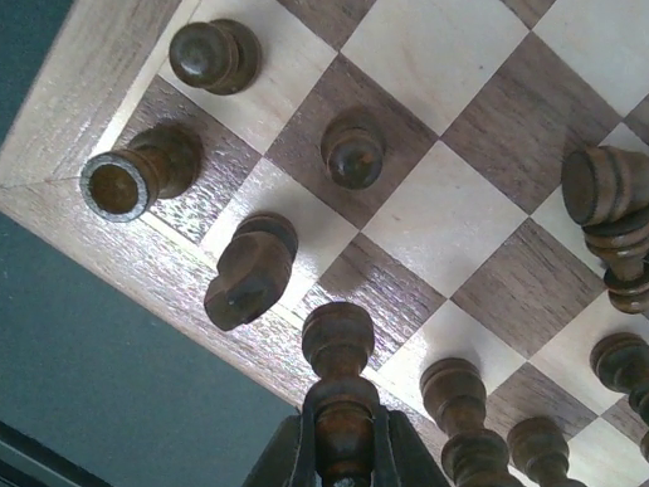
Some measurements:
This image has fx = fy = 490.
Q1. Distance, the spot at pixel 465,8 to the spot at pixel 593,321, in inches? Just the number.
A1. 3

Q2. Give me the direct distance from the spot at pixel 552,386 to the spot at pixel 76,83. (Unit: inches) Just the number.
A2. 6

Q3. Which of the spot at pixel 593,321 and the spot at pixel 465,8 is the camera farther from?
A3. spot at pixel 593,321

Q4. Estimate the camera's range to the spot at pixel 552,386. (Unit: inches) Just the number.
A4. 5

